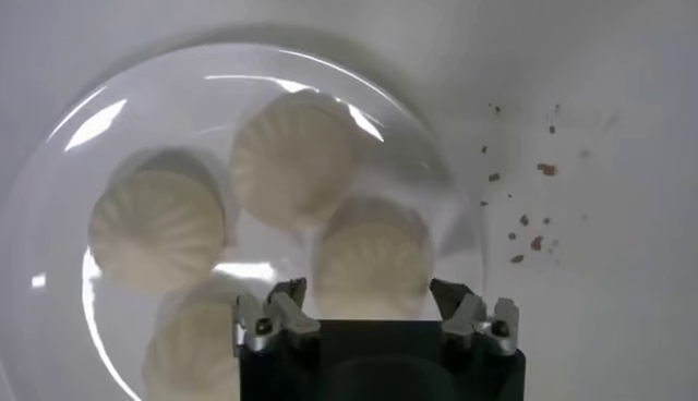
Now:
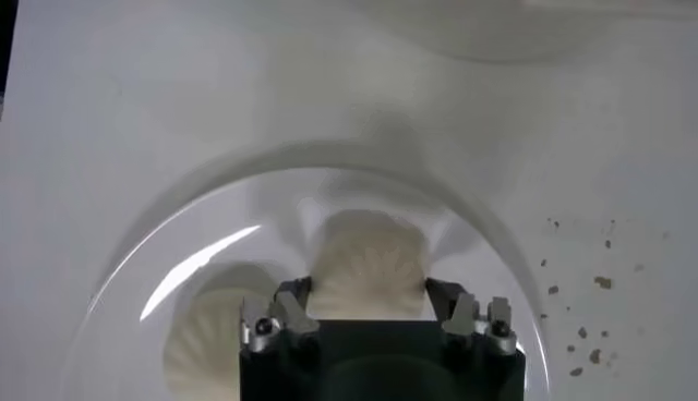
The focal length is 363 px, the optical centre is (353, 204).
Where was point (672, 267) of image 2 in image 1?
[618, 153]
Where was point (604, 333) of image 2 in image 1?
[547, 221]
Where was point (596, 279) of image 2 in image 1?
[538, 166]
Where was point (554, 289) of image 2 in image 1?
[495, 176]
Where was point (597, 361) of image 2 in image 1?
[538, 248]
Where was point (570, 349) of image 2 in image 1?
[511, 236]
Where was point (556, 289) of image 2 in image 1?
[497, 176]
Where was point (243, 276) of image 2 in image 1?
[177, 163]
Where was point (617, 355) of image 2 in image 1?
[559, 242]
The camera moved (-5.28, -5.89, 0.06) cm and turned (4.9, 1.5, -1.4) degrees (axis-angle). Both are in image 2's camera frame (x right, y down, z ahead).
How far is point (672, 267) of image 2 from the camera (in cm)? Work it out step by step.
In image 1: (618, 153)
Lens distortion: small
Without the rotation = (618, 153) rotated by (-4.9, -1.5, 1.4) degrees = (603, 191)
Disparity in y = 191 - 267 = -76 px
Pixels from centre = 191 - 204 = -13 px
Depth = (focal length * move down - pixels from centre * move ahead) / disparity = (363 * (-5.89) - (-13) * 0.06) / (-76) = (-2138.07 - (-0.78)) / (-76) = -2137.29 / (-76) = 28.1 cm
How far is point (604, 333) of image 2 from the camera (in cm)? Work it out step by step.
In image 1: (547, 221)
Lens distortion: small
Without the rotation = (547, 221) rotated by (-4.9, -1.5, 1.4) degrees = (536, 256)
Disparity in y = 256 - 333 = -77 px
Pixels from centre = 256 - 204 = 52 px
Depth = (focal length * move down - pixels from centre * move ahead) / disparity = (363 * (-5.89) - 52 * 0.06) / (-77) = (-2138.07 - 3.12) / (-77) = -2141.19 / (-77) = 27.8 cm
